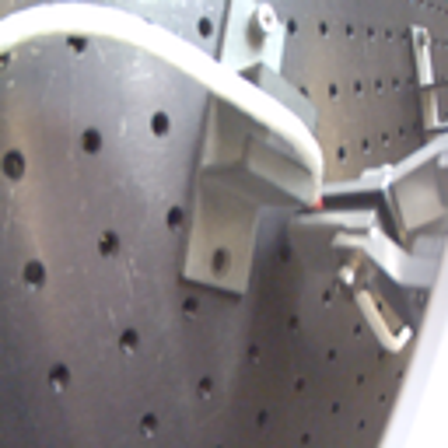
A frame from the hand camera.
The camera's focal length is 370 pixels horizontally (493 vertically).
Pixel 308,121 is 2.7cm above the tabletop.
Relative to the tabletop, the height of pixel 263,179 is 2.6cm.
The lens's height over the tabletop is 10.8cm.
